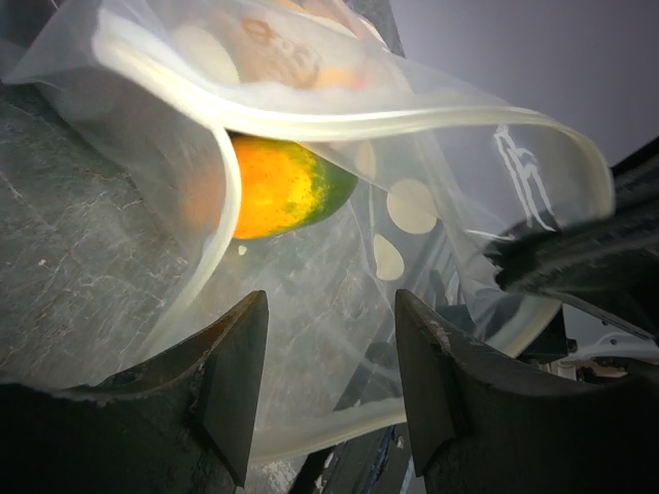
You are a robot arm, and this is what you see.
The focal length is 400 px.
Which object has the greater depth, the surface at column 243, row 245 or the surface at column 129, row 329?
the surface at column 243, row 245

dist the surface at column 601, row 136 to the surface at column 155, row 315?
62.0 centimetres

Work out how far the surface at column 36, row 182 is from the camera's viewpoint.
16.3 centimetres

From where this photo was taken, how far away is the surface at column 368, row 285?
39.2 centimetres

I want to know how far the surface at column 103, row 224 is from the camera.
18.3 centimetres

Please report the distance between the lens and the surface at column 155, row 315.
19.9 centimetres

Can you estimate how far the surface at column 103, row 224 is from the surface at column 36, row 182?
3.1 centimetres

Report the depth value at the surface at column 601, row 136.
56.2 centimetres

